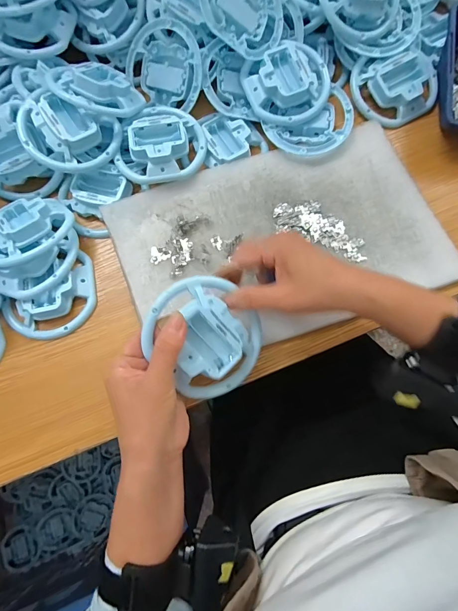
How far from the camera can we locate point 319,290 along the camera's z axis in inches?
10.62

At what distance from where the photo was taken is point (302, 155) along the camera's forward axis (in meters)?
0.396

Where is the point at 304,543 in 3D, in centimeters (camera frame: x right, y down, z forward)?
(6.1, 19.4, 28.1)

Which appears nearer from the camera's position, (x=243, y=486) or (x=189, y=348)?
(x=189, y=348)

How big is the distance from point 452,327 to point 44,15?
51.4 cm

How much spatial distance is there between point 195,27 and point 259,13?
0.074 m

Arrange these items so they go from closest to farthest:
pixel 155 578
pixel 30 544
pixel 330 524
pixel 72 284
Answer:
pixel 155 578, pixel 330 524, pixel 72 284, pixel 30 544

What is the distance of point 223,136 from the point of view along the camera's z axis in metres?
0.406

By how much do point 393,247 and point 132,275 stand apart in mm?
279

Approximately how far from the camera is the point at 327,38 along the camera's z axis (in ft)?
1.389

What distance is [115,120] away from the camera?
1.254 feet

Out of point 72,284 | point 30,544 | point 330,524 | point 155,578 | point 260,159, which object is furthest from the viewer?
point 30,544

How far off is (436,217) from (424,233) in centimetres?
2.6

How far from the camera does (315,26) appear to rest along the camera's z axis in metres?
0.420

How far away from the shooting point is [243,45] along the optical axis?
0.384 metres

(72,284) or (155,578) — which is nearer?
(155,578)

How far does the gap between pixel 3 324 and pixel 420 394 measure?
40.2cm

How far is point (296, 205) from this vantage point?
381mm

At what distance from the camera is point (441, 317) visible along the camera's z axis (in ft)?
0.840

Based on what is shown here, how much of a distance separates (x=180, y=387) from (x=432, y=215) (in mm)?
322

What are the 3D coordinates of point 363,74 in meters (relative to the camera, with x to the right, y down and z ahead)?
(0.159, -0.274, 0.408)

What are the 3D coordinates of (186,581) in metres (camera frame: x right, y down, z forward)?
(-0.032, 0.210, 0.262)

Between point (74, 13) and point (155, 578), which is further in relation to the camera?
point (74, 13)
